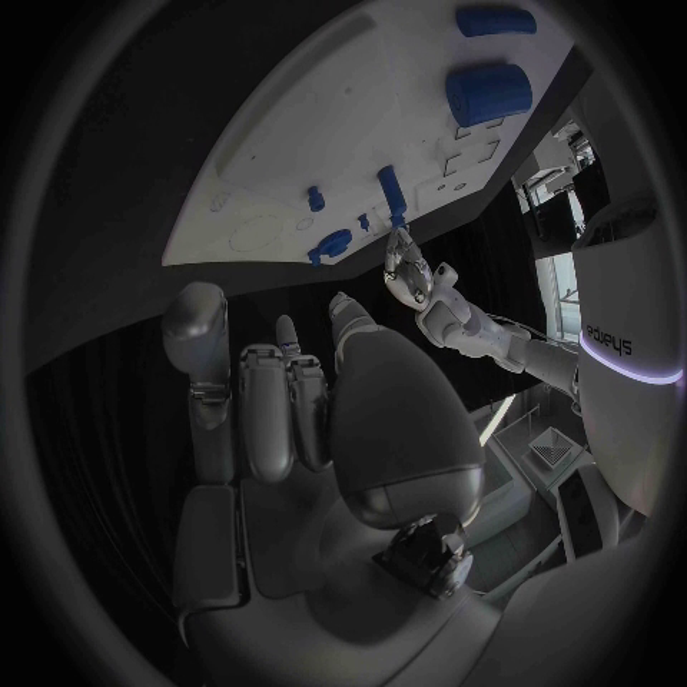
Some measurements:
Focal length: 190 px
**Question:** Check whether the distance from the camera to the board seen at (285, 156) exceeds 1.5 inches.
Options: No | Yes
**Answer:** Yes

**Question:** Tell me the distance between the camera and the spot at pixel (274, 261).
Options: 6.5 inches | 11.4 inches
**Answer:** 11.4 inches

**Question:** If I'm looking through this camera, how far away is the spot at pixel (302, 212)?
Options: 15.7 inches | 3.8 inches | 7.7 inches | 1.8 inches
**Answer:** 7.7 inches

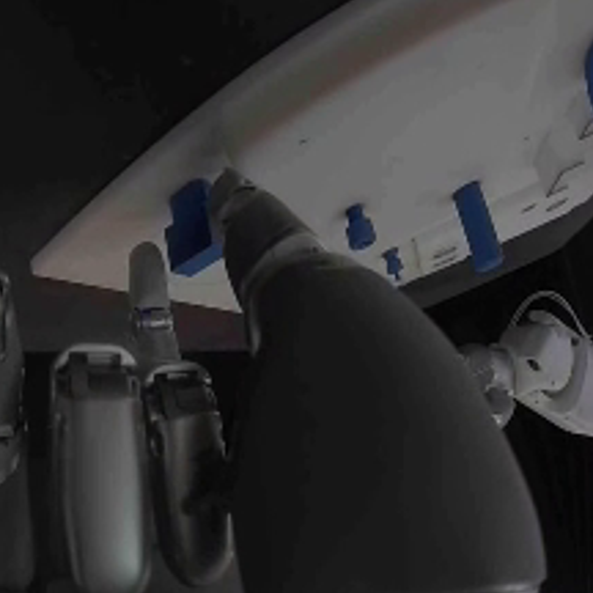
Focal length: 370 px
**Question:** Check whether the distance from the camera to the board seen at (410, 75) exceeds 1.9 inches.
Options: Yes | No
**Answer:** Yes

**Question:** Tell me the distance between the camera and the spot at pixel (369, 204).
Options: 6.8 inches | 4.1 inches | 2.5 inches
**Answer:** 6.8 inches

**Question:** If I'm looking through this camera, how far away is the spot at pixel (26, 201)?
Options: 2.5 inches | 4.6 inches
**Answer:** 4.6 inches

